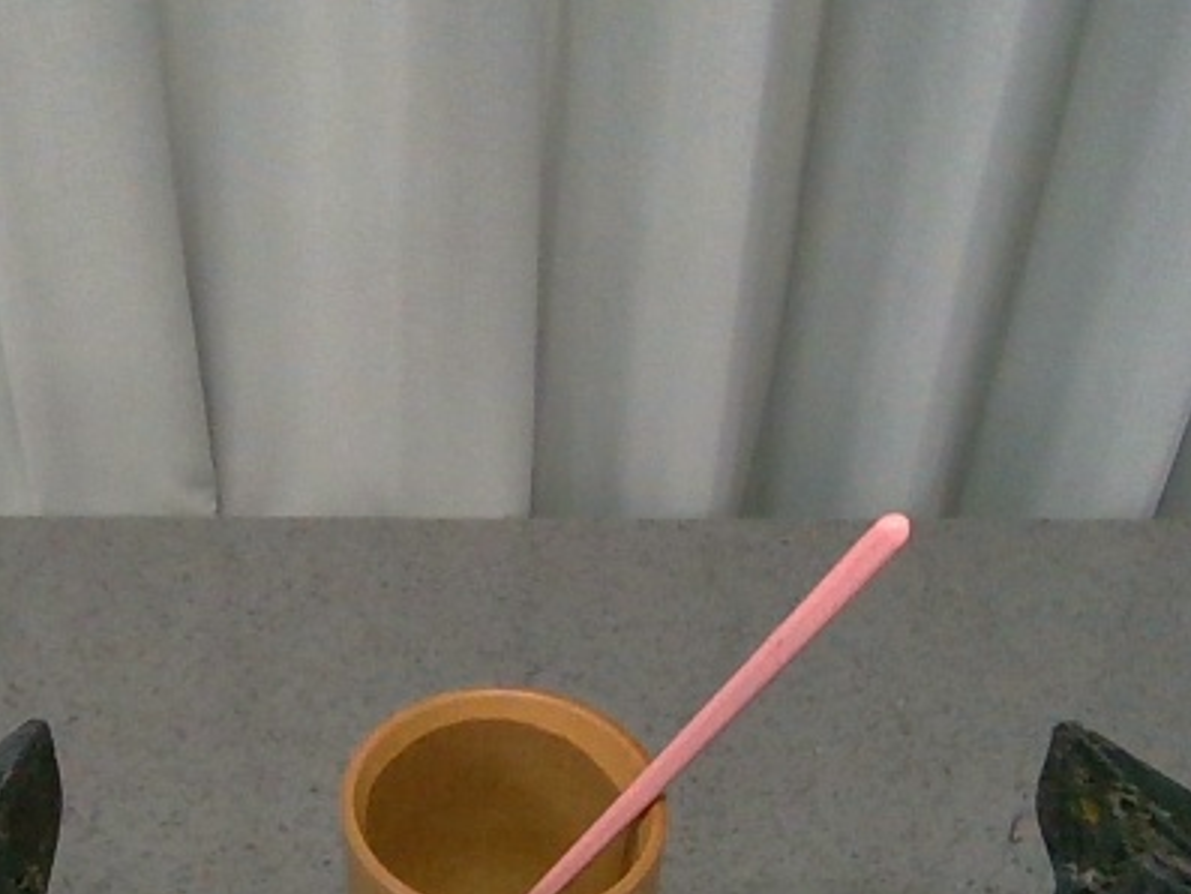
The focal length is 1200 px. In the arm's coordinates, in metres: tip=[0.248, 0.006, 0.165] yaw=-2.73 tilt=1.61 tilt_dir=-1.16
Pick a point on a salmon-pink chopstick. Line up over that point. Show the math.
Salmon-pink chopstick: at (889, 532)
Where the gripper would land: below the picture
Gap right in the picture ~ 0.069 m
Gap up in the picture ~ 0.099 m
Picture right, in the arm's axes = (cos(yaw), sin(yaw)) = (cos(-2.73), sin(-2.73)) = (-0.916, -0.400)
Picture up, in the arm's axes = (-sin(yaw), cos(yaw)) = (0.400, -0.916)
Move = gap right * picture right + gap up * picture up = 0.069 * (-0.916, -0.400) + 0.099 * (0.400, -0.916) = (-0.024, -0.118) m
New position = tip + move = (0.248, 0.006) + (-0.024, -0.118) = (0.224, -0.112) m
Length of the move = sqrt((-0.024)**2 + (-0.118)**2) = 0.120 m
Lined up before the move (within 0.02 m)? 0.120 >= 0.02, so no
